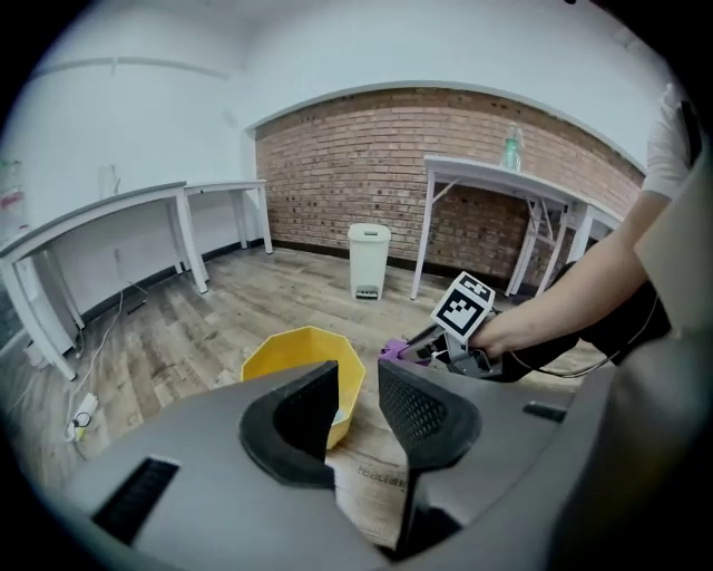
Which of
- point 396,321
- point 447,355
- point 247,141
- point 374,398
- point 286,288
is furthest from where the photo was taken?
point 247,141

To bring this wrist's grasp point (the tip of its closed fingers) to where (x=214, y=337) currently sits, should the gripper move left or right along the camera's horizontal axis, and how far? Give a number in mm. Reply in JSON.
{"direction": "left", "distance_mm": 692}

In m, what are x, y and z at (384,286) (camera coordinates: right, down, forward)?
(0.190, 0.035, 1.138)

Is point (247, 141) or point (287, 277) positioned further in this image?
point (247, 141)

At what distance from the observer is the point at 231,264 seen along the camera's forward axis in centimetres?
141.3

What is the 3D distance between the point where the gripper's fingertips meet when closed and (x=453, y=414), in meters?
0.068

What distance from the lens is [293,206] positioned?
5.256ft

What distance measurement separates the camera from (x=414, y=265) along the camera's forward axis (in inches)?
53.34

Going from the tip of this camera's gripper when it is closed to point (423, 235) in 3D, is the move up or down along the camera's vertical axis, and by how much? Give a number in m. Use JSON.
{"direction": "up", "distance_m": 0.290}

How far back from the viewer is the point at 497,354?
0.208 metres

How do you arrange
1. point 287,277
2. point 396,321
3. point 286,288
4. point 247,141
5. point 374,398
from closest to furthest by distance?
point 374,398, point 396,321, point 286,288, point 287,277, point 247,141

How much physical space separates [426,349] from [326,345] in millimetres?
223

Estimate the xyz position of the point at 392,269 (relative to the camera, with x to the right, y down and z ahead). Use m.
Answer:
(0.298, -0.098, 1.387)

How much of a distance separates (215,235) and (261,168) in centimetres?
91.5

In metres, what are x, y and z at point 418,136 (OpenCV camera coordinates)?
(0.440, -1.042, 0.950)

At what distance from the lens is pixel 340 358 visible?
37.9 cm

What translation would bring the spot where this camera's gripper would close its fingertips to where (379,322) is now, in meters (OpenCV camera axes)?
(0.101, 0.154, 0.702)

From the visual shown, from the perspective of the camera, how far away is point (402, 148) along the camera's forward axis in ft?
3.381

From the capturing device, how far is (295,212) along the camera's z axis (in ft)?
5.312

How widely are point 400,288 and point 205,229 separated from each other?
6.578ft

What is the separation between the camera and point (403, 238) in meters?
1.320

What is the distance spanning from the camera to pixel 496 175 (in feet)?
1.667

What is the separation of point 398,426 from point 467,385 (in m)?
0.052

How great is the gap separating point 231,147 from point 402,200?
74.29 inches

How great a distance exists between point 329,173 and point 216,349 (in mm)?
1498

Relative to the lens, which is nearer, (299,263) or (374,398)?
(374,398)
